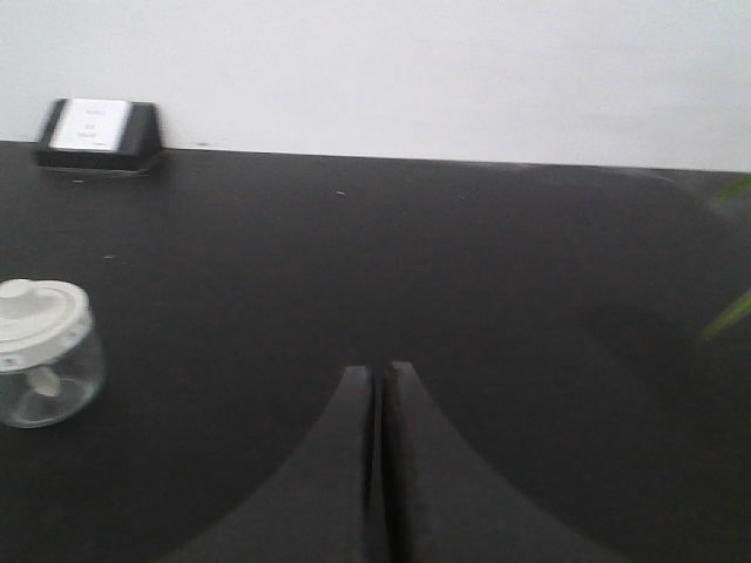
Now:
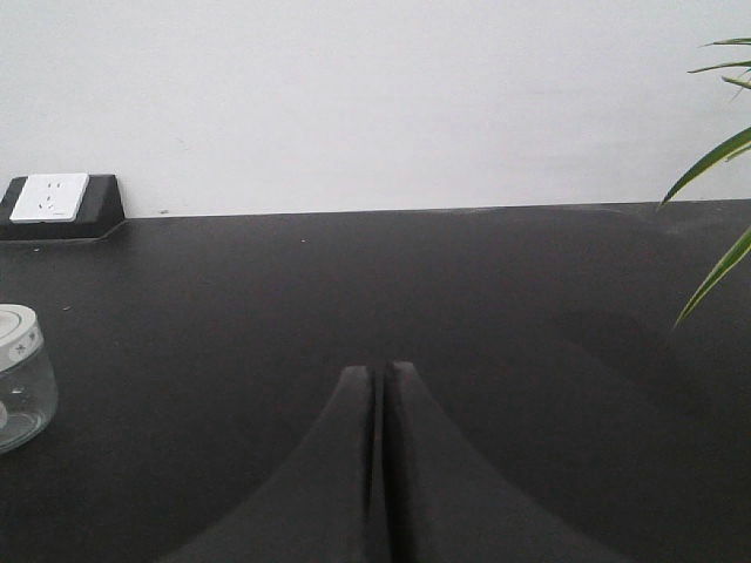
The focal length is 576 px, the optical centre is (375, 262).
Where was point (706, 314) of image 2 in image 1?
[743, 323]
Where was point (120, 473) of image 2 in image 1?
[162, 452]
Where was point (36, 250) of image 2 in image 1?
[78, 181]
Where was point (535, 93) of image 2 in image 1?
[600, 46]
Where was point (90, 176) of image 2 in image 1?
[130, 104]
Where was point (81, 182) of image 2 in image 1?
[121, 110]
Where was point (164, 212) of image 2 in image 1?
[203, 145]
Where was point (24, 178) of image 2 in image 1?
[65, 102]
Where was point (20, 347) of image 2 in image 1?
[72, 334]
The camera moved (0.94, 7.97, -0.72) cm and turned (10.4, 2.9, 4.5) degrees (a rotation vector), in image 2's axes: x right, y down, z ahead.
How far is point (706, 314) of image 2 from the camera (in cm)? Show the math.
Match in image 1: (743, 323)
Lens distortion: small
Without the rotation = (743, 323) rotated by (-10.4, -2.9, -4.5) degrees = (722, 400)
Parallax in y = 400 - 314 = 86 px
Pixels from centre = 400 - 262 = 138 px
Depth = (focal length * move down - pixels from centre * move ahead) / parallax = (576 * 7.97 - 138 * (-0.72)) / 86 = (4590.72 - (-99.36)) / 86 = 4690.08 / 86 = 54.5 cm
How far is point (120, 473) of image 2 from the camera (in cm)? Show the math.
Match in image 1: (162, 452)
Lens distortion: small
Without the rotation = (162, 452) rotated by (-10.4, -2.9, -4.5) degrees = (130, 602)
Parallax in y = 602 - 473 = 129 px
Pixels from centre = 602 - 262 = 340 px
Depth = (focal length * move down - pixels from centre * move ahead) / parallax = (576 * 7.97 - 340 * (-0.72)) / 129 = (4590.72 - (-244.8)) / 129 = 4835.52 / 129 = 37.5 cm
